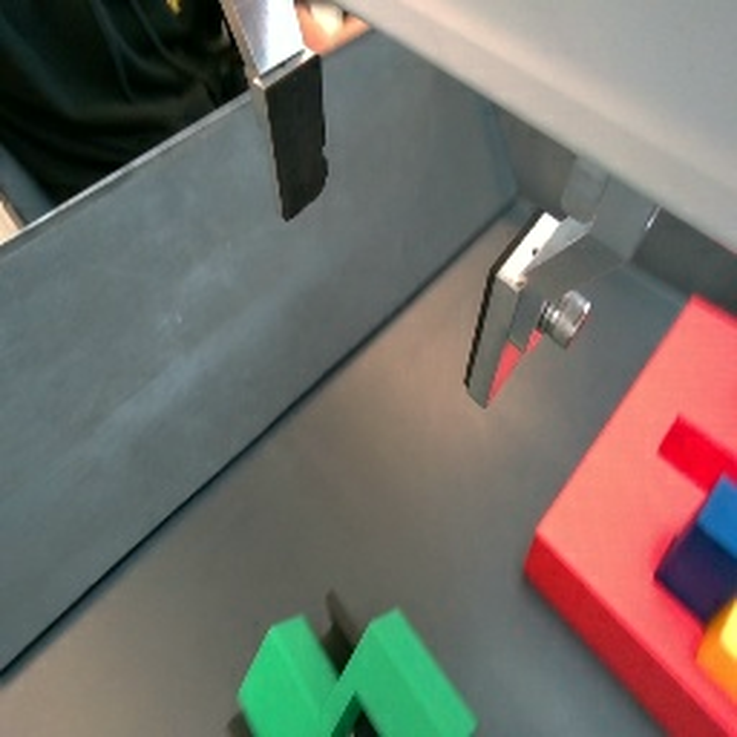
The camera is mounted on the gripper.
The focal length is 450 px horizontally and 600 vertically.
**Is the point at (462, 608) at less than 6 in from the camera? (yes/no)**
No

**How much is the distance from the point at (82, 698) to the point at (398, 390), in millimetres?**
307 mm

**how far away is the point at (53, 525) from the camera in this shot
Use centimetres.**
Approximately 34.5 cm.

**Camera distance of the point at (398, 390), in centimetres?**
The camera is 43.0 cm from the point at (398, 390).

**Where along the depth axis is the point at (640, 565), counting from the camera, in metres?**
Looks like 0.280 m.

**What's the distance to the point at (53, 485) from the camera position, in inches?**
The depth is 13.6 in.

